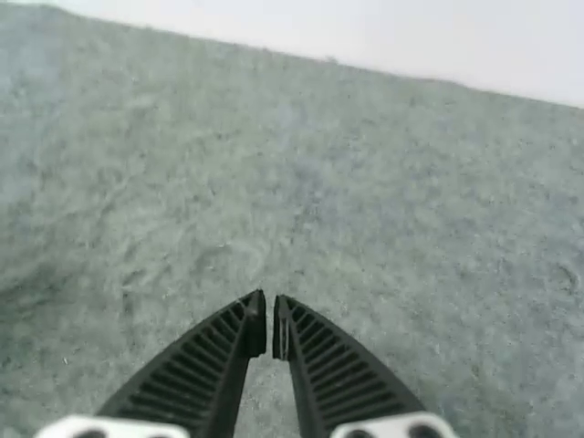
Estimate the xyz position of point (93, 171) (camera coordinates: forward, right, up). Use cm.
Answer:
(27.4, -13.8, 3.2)

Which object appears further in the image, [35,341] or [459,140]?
[459,140]

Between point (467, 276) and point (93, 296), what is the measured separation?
218mm

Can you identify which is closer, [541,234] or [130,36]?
[541,234]

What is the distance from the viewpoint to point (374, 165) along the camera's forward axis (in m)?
0.321

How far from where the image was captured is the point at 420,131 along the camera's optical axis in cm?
36.0

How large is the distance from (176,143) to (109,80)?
103 mm

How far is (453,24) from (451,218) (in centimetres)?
20.0

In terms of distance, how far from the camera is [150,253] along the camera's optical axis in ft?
0.781

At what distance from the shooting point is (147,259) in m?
0.235

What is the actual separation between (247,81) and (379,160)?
145mm

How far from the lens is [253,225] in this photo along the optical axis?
263mm

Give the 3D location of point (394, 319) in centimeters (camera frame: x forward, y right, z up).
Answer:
(23.4, 5.3, -5.7)

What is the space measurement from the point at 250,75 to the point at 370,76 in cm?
12.2

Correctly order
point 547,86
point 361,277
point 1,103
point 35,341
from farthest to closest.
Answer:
point 547,86 > point 1,103 > point 361,277 > point 35,341

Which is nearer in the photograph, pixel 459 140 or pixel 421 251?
pixel 421 251

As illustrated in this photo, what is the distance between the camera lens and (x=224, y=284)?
0.232 metres

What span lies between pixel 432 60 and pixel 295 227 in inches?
9.84

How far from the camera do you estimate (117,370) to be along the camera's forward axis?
194 millimetres

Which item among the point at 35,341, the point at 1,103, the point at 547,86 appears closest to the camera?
the point at 35,341

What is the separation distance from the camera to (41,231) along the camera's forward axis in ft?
0.778

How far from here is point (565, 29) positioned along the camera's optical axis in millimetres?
359

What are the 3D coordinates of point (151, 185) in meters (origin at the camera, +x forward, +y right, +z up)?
(0.273, -0.099, 0.022)
